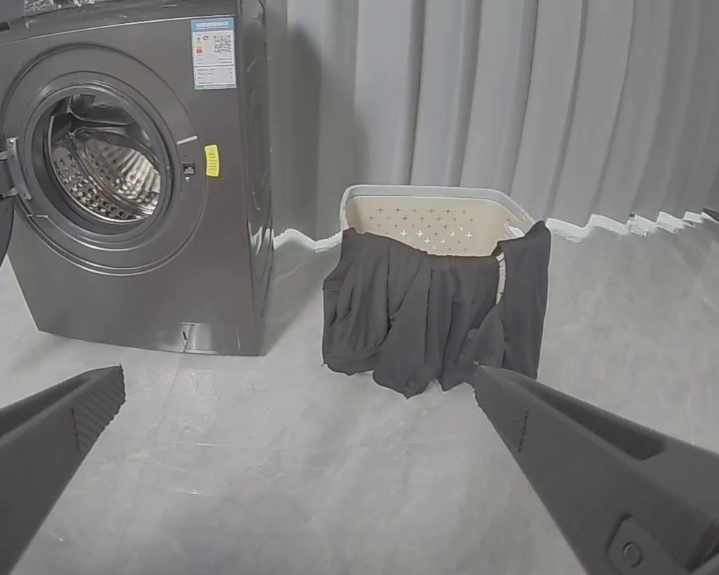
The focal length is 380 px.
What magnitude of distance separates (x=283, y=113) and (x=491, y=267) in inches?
30.24

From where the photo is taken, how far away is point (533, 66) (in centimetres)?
108.0

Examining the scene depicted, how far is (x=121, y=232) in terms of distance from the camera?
0.639 m

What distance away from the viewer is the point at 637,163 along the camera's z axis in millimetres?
1313

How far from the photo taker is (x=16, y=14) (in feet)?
1.121

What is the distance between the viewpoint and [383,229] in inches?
35.47

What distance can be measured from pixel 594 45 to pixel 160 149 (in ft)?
4.654

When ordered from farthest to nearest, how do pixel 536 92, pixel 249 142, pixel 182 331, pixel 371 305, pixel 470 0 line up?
pixel 536 92 > pixel 470 0 > pixel 182 331 > pixel 371 305 > pixel 249 142

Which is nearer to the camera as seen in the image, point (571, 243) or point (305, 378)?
point (305, 378)

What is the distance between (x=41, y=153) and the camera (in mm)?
540

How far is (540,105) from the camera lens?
1.142 metres

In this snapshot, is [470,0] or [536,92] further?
[536,92]

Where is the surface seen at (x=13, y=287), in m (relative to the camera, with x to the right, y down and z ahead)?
(-1.076, 0.071, 0.905)

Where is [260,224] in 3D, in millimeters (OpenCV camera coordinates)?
(-210, -131, 778)

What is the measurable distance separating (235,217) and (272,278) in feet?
1.559

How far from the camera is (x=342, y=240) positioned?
665 mm

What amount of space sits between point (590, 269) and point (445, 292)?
862 millimetres
